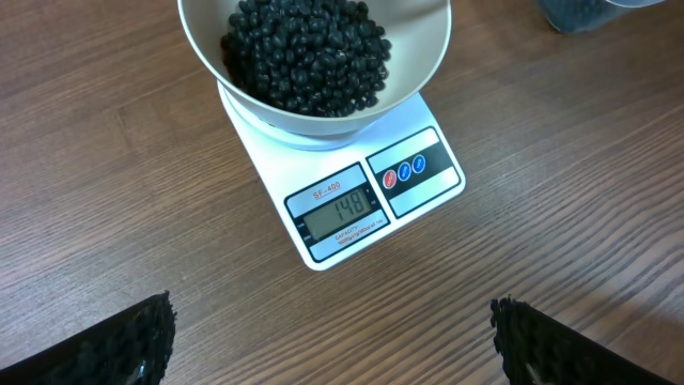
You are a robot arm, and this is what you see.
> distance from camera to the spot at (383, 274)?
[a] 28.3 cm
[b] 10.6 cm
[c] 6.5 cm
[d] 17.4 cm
a
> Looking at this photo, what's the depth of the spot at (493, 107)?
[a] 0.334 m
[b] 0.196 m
a
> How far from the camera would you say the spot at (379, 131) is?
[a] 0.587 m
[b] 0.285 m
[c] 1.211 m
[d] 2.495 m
b
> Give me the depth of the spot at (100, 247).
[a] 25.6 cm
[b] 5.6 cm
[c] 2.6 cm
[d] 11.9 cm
a
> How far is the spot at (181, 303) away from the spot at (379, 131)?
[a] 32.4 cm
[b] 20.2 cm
b
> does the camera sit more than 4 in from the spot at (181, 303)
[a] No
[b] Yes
b
